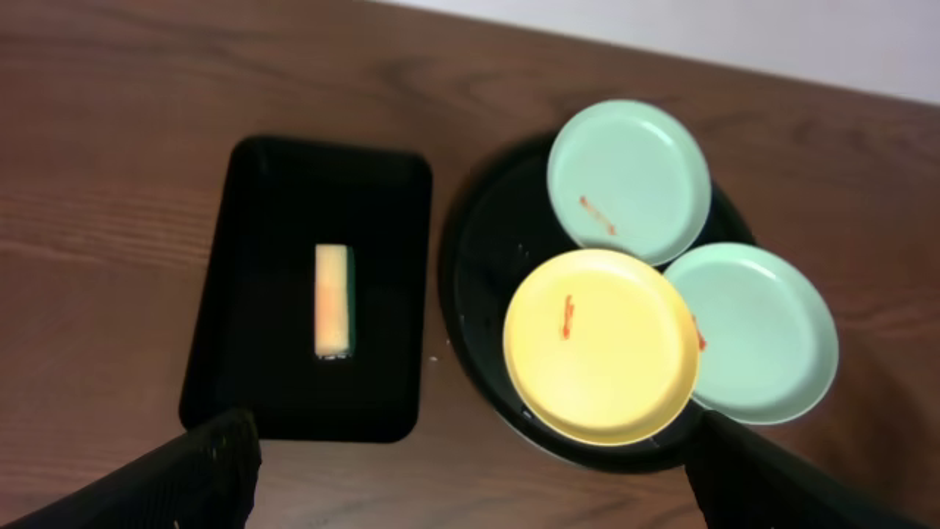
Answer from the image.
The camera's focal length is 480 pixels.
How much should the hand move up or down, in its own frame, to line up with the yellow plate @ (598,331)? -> 7.5 in down
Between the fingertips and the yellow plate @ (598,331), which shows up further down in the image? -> the fingertips
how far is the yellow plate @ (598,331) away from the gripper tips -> 15.5 in
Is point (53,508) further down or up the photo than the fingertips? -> down
